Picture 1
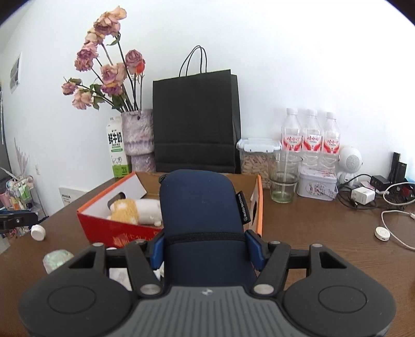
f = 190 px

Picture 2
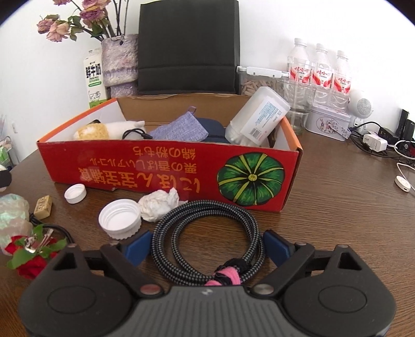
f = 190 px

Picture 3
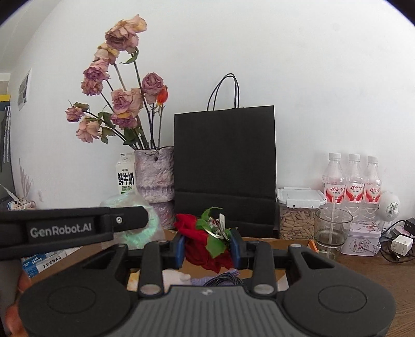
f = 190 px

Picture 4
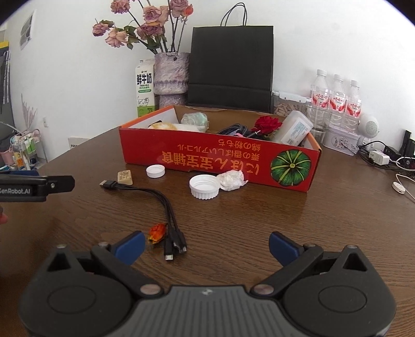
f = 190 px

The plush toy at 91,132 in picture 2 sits 23cm from the camera.
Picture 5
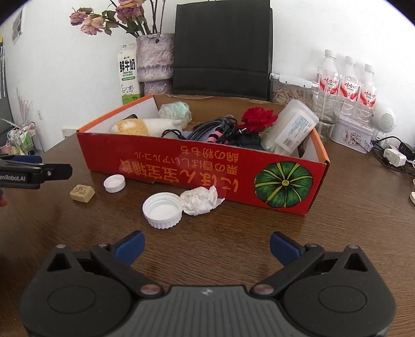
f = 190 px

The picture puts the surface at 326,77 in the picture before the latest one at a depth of 45cm.
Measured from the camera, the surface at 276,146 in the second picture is 21cm away.
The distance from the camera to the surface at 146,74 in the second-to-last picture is 58cm.
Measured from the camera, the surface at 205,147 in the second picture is 15cm away.
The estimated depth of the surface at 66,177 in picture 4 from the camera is 17cm.
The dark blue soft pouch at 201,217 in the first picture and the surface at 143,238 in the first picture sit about 18cm from each other.
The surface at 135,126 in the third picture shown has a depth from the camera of 44cm.
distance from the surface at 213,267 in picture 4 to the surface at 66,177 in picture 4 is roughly 18cm
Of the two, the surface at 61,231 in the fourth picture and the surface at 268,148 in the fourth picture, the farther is the surface at 268,148 in the fourth picture.
